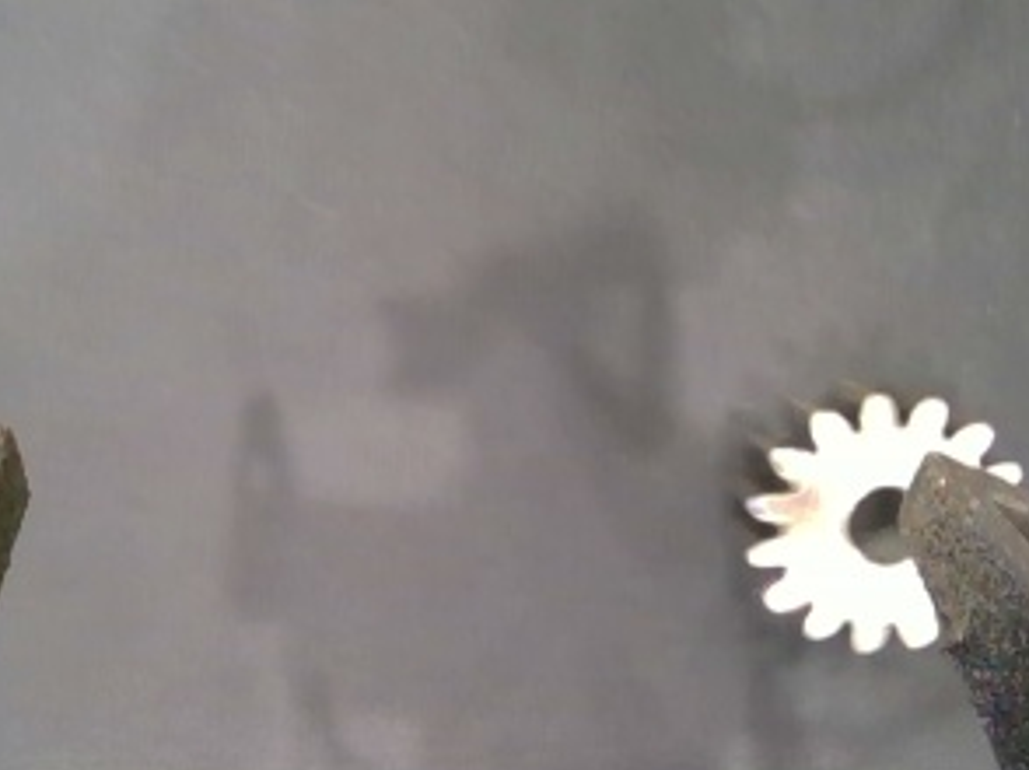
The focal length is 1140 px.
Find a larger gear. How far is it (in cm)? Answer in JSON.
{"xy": [866, 596], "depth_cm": 22.6}
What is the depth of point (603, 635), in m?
0.26
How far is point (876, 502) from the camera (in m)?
0.23
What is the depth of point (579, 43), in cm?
23.3
